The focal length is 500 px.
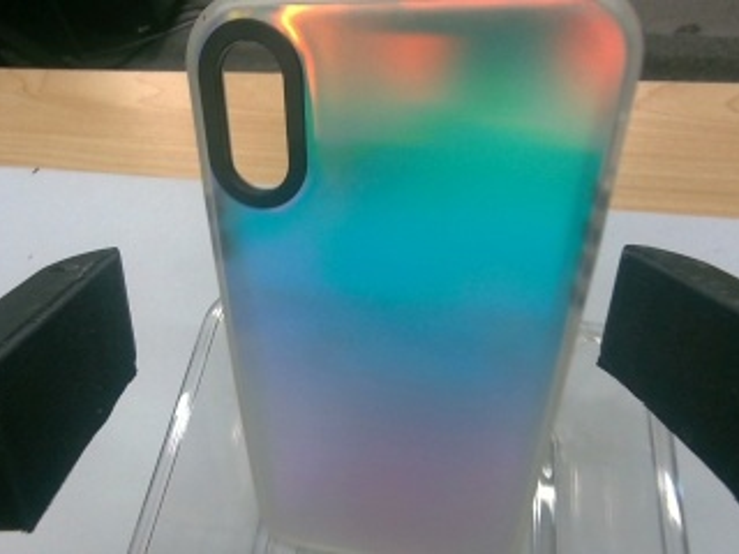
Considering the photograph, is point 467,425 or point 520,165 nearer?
point 520,165

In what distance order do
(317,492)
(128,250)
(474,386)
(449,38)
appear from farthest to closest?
1. (128,250)
2. (317,492)
3. (474,386)
4. (449,38)

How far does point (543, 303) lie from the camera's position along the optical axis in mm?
96

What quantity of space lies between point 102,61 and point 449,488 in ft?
5.178

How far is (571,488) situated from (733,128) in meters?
0.203

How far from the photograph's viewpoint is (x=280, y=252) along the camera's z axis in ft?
0.317

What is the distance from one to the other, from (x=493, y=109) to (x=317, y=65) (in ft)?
0.094

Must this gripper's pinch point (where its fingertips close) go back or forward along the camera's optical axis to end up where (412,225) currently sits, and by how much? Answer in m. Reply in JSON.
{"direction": "back", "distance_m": 0.022}

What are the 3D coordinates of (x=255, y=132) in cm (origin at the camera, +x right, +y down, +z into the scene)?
(-6.3, -7.9, 27.2)

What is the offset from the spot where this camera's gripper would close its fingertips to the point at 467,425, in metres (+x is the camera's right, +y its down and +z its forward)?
(0.021, 0.025, 0.001)

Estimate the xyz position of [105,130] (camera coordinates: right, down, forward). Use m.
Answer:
(-0.159, -0.088, 0.288)

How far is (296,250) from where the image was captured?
9.6cm

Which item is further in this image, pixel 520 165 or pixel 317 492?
pixel 317 492

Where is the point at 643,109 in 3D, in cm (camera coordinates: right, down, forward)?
(13.5, -8.3, 25.8)

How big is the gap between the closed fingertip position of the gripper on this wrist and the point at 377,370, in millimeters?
12

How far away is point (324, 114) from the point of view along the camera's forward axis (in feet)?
0.274

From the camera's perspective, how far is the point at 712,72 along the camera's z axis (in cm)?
117.8

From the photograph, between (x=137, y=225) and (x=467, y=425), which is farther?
(x=137, y=225)

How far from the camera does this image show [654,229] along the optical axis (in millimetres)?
205

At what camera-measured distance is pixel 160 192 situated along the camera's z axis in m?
0.230

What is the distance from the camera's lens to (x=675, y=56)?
1.215 meters

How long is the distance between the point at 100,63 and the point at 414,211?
156.1cm

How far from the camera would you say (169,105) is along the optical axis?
0.959 feet

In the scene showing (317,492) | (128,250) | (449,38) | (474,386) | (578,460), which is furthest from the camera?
(128,250)

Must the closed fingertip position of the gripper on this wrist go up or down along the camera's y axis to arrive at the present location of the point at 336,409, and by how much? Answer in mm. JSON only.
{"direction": "down", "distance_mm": 22}

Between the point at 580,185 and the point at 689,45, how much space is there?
4.734ft

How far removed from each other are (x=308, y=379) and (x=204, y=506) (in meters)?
0.081
